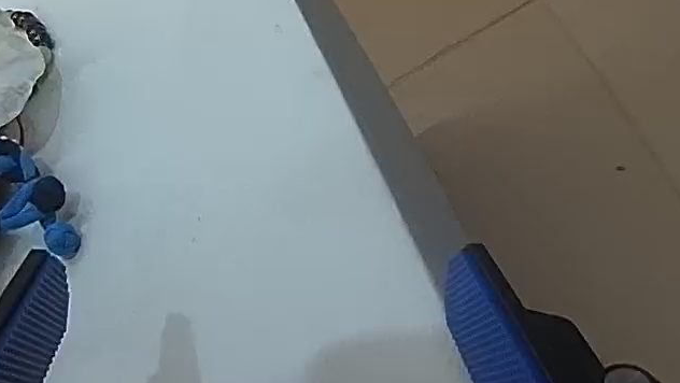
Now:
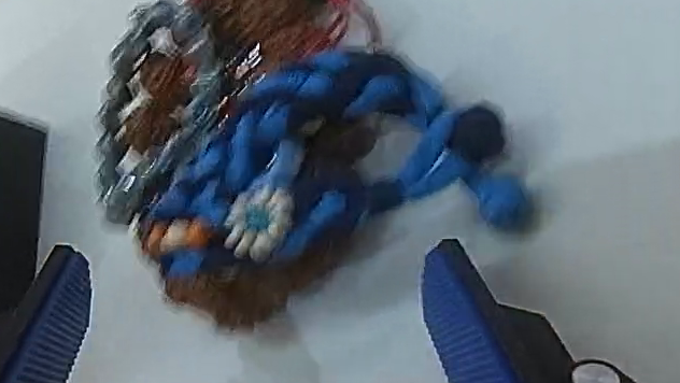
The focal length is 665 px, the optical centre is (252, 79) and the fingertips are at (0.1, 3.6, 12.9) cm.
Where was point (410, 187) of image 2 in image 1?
[4, 222]
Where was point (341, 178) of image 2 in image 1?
out of view
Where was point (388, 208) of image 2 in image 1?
out of view
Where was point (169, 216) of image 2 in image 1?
out of view
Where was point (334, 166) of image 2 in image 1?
out of view
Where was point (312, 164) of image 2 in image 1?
out of view
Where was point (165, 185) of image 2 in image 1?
out of view
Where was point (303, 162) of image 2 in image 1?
out of view
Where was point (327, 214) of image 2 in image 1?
out of view
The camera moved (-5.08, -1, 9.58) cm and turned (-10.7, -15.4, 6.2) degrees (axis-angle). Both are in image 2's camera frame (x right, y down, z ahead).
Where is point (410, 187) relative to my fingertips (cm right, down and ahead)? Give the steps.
In image 1: (4, 222)
Lens distortion: too large to triangulate
Depth ≈ 12.6 cm
Right of the camera = (x - centre x) * depth / focal length = (410 - 252) * 12.6 / 665 = 3.0 cm
Down from the camera = (y - centre y) * depth / focal length = (187 - 79) * 12.6 / 665 = 2.0 cm
Offset = (right, down, depth) - fingertips = (3.0, 2.0, 12.6) - (0.1, 3.6, 12.9) = (2.9, -1.6, -0.3) cm
Would the fingertips close on that exact spot? maybe
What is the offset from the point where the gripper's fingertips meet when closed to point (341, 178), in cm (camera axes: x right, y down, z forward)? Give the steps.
In image 1: out of view, so can't triangulate
Depth ≈ 13.0 cm
Right of the camera = (x - centre x) * depth / focal length = (341 - 252) * 13.0 / 665 = 1.7 cm
Down from the camera = (y - centre y) * depth / focal length = (178 - 79) * 13.0 / 665 = 1.9 cm
Offset = (right, down, depth) - fingertips = (1.7, 1.9, 13.0) - (0.1, 3.6, 12.9) = (1.6, -1.7, 0.1) cm
Would the fingertips close on that exact spot? maybe
